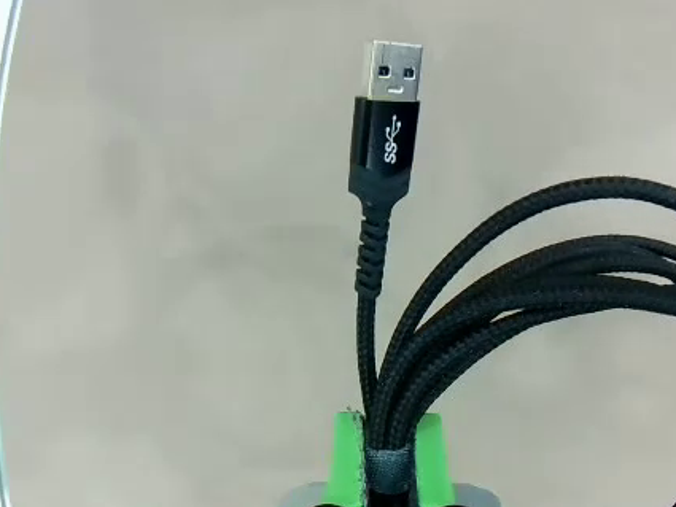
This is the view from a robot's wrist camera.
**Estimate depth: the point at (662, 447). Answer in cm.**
27.6 cm

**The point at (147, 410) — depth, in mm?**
276 mm

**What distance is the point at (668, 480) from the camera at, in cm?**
27.9 cm

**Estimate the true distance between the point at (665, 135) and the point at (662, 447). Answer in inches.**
6.8 in

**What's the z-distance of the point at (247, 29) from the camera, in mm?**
252 mm

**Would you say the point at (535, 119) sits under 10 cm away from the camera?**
no

